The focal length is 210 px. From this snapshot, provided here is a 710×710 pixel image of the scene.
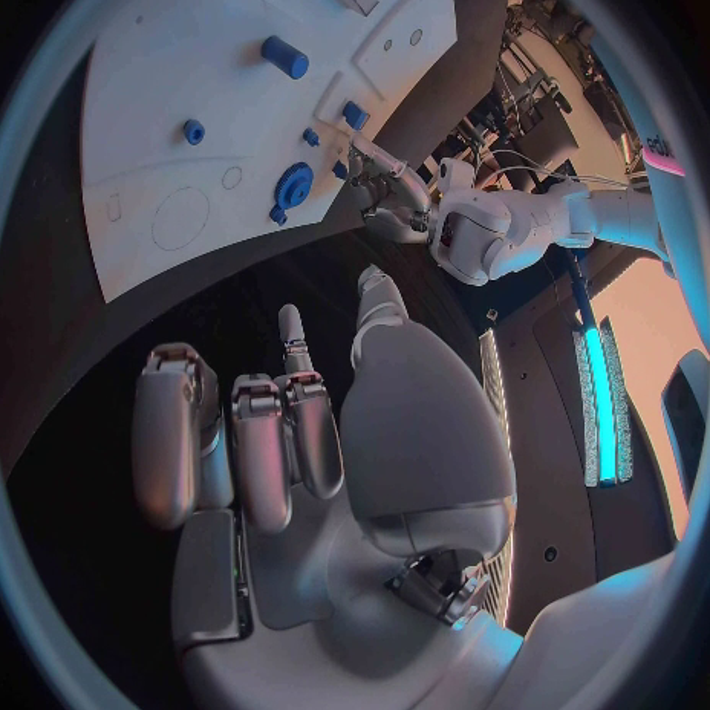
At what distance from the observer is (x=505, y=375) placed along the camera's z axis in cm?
173.3

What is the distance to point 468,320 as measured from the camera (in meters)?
2.391

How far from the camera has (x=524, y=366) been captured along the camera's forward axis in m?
1.573

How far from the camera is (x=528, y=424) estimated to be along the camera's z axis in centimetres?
121.1

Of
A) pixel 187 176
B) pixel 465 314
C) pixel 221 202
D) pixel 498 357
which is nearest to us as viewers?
pixel 187 176

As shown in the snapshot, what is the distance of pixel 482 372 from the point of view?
6.834 ft

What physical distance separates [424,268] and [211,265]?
207.0 cm

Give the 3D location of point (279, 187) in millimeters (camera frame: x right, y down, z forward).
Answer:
(-96, -173, 220)

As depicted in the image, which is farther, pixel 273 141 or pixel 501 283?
pixel 501 283

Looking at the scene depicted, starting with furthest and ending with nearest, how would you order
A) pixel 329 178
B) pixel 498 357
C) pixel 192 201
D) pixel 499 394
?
pixel 498 357, pixel 499 394, pixel 329 178, pixel 192 201

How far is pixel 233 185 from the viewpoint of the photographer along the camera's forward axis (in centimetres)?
16.8

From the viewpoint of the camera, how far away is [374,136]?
0.283 metres

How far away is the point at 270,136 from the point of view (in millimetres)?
154

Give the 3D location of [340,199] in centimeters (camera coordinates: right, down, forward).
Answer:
(-3.0, -27.6, 40.7)

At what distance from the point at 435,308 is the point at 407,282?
39.8 cm

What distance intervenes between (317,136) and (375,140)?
6.93 inches

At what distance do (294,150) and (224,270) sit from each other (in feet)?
0.591

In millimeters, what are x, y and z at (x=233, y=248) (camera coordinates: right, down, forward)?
(-179, -127, 258)

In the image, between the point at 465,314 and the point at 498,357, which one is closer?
the point at 498,357

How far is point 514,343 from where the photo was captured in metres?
1.868

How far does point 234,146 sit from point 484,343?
9.161 feet

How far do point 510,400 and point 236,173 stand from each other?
2.073 metres

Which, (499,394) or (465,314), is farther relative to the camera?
(465,314)
